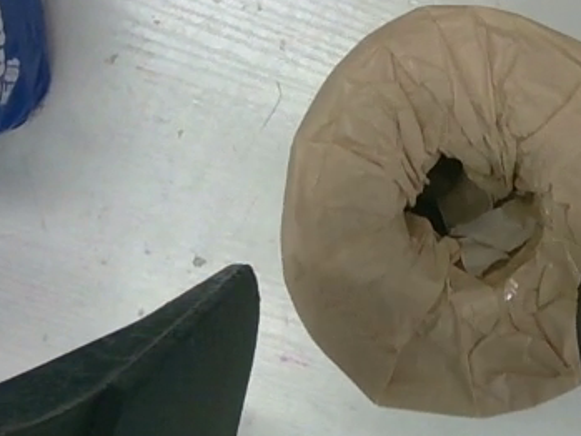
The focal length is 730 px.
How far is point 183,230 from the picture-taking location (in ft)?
0.995

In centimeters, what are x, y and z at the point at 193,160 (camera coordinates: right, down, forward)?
(-3.7, -2.3, 29.9)

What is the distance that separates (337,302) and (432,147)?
46 millimetres

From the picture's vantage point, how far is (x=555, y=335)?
178mm

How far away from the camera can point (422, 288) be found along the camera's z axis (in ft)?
0.599

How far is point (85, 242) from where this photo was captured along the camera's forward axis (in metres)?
0.308

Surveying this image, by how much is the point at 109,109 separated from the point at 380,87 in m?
0.154

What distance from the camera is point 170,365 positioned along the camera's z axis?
0.103m

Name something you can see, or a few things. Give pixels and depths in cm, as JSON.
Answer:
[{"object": "tan roll", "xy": [478, 208], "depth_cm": 19.9}]

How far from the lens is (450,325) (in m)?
0.182

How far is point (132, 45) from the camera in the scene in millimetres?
295

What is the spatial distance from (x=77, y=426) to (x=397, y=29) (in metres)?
0.128

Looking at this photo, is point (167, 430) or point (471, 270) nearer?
point (167, 430)

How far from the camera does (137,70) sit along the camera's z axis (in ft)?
0.972

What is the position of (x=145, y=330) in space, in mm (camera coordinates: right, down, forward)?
(-20, 16, 112)

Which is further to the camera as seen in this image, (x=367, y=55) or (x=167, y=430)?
(x=367, y=55)

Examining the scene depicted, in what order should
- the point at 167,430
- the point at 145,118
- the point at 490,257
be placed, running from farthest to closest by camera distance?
the point at 145,118, the point at 490,257, the point at 167,430

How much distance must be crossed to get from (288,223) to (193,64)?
0.130 metres
